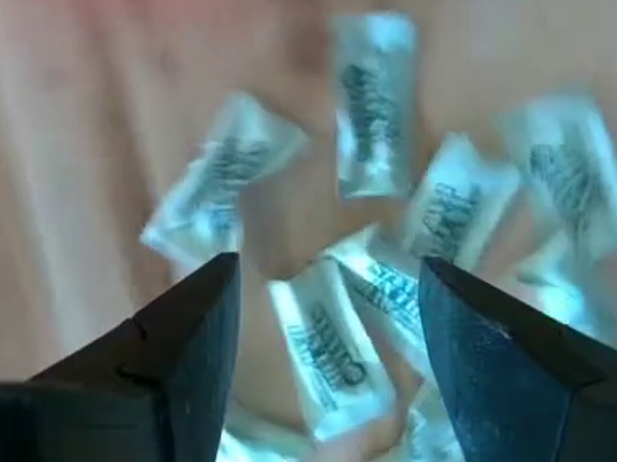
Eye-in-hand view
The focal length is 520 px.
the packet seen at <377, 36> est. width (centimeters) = 2.6
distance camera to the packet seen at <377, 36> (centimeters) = 18.2
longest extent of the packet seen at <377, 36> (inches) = 2.5
